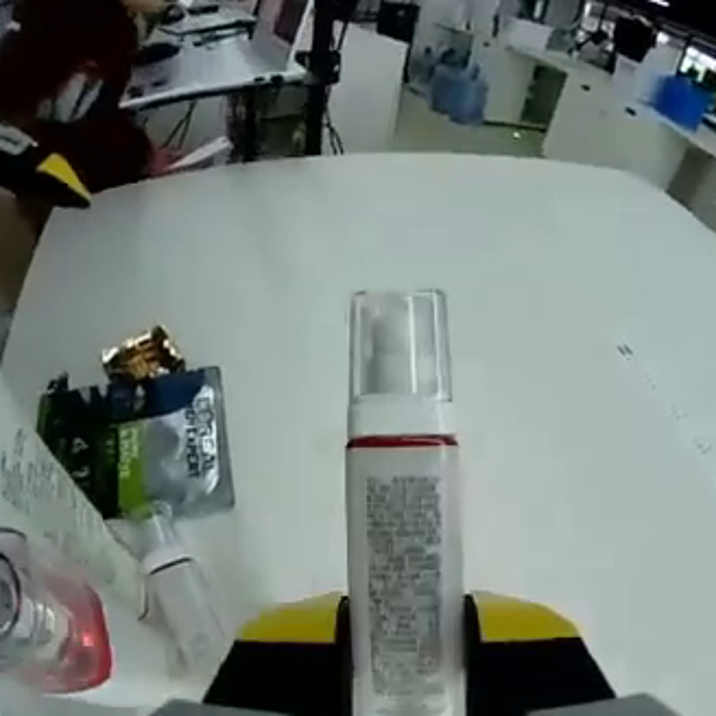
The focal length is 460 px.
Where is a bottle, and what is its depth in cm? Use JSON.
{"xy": [400, 459], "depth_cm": 10.6}
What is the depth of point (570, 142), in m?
2.444
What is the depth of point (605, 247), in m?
0.585
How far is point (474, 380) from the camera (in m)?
0.374
